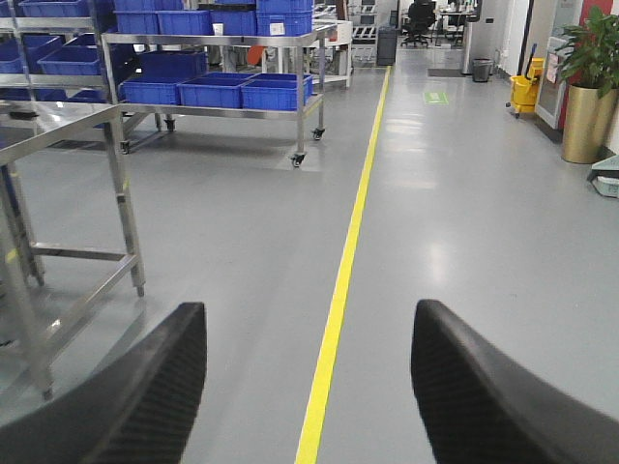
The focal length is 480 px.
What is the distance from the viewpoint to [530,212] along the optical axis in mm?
2738

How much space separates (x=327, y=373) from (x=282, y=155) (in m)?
2.377

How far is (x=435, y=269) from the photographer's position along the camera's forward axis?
217.2cm

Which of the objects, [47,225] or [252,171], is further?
[252,171]

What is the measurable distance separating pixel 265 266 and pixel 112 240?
84.0 centimetres

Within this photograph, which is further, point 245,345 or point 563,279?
point 563,279

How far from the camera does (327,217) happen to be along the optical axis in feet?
8.782

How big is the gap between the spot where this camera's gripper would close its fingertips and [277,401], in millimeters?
1451

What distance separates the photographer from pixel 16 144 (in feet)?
4.133

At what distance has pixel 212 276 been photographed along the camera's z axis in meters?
2.116

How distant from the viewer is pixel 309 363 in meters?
1.615

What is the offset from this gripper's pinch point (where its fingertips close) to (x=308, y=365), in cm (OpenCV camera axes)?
(-0.7, 46.8, 148.5)

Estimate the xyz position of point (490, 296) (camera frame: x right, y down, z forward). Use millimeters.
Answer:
(743, 326, 1981)

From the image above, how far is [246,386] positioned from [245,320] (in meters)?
0.339

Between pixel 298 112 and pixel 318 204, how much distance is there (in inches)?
32.46

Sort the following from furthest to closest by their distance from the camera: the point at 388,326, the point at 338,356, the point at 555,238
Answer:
1. the point at 555,238
2. the point at 388,326
3. the point at 338,356

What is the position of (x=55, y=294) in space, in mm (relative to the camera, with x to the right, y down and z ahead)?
(-1056, 320, 2000)

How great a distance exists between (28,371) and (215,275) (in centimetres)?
78.4

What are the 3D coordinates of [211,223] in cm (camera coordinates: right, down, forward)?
(-53.9, 3.6, 261.5)

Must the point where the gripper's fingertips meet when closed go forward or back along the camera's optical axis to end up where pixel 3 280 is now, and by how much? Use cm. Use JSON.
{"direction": "forward", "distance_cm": 118.0}

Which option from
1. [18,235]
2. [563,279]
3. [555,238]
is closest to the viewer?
[18,235]

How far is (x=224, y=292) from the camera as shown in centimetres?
200.6

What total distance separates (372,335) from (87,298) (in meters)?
1.009

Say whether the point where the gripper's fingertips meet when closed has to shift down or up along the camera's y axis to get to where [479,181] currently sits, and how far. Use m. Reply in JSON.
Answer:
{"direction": "up", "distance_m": 0.269}

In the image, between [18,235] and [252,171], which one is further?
[252,171]

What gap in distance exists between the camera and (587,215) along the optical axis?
270.8cm

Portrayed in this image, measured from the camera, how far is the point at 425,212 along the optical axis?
2.741 metres
